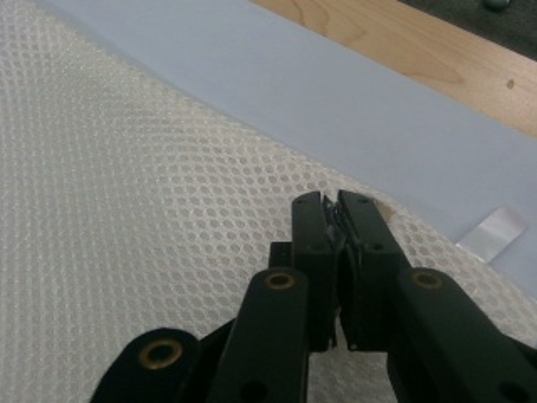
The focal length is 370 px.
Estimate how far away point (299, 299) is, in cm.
6.6
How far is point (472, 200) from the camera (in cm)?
12.9
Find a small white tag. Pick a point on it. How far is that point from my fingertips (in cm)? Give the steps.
Where the fingertips would meet: pixel (326, 229), depth ≈ 11.2 cm
Small white tag: pixel (494, 230), depth ≈ 12.3 cm
Forward = object depth − fingertip depth = 12.3 − 11.2 = 1.1 cm
Right of the fingertips ≈ 5.8 cm
Down from the fingertips ≈ 0.1 cm
Straight-line distance = √(forward² + right² + down²) = √(1.1² + 5.8² + 0.1²) = 5.9 cm
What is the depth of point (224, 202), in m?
0.12
